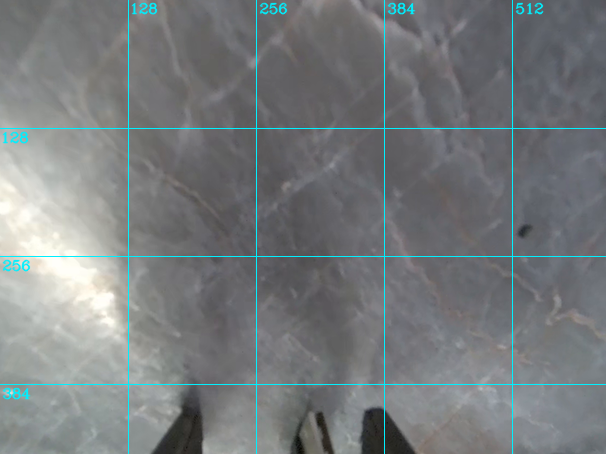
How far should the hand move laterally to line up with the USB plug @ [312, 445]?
1 centimeter to the right

